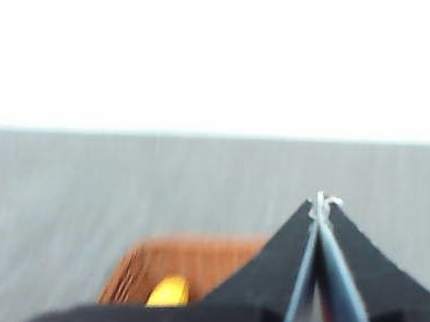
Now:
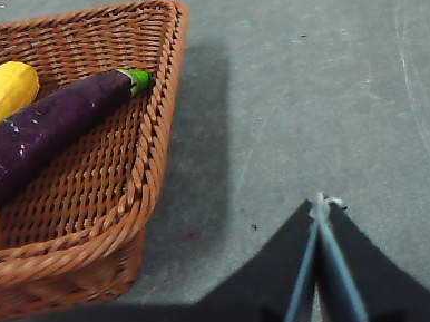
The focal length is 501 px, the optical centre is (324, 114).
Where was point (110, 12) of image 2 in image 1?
hidden
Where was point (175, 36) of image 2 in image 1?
hidden
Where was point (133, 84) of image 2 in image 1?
out of view
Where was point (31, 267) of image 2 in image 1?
out of view
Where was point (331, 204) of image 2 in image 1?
on the gripper
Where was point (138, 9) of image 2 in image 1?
hidden
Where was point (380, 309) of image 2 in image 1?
on the gripper
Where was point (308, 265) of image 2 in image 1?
on the gripper
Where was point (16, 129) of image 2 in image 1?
out of view
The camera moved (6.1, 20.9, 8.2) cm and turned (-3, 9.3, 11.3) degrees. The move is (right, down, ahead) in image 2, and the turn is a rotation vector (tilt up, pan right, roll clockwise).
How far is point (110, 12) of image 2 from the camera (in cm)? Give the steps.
Match in image 1: hidden, so can't triangulate
Estimated depth ≈ 42.3 cm
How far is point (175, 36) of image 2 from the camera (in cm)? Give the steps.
Match in image 1: hidden, so can't triangulate
Estimated depth ≈ 38.4 cm
